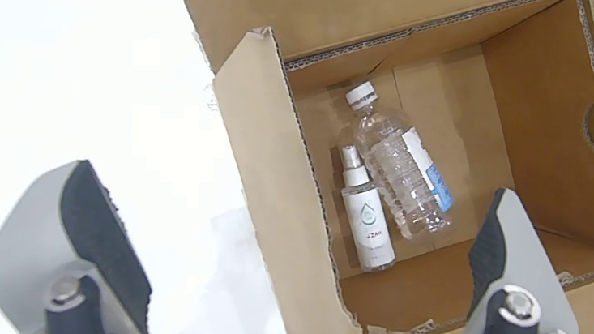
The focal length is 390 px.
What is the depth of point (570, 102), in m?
0.345
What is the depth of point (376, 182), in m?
0.423
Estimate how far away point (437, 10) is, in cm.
28.3
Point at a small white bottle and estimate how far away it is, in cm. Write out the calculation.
Position in the image: (360, 194)
Opposite edges: (348, 145), (380, 270)
Span in the image = √((380 - 348)² + (270 - 145)²) = 129 px
Real span ≈ 13.9 cm
Depth = focal length × real span / span in the image = 390 × 13.9 / 129 = 42.0 cm
